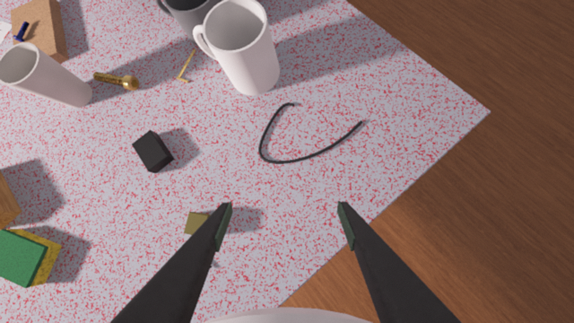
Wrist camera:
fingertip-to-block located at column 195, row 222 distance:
0.220 metres
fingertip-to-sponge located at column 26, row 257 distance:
0.443 metres
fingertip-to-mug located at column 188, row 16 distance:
0.358 metres
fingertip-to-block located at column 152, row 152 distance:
0.303 metres
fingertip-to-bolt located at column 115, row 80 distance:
0.430 metres
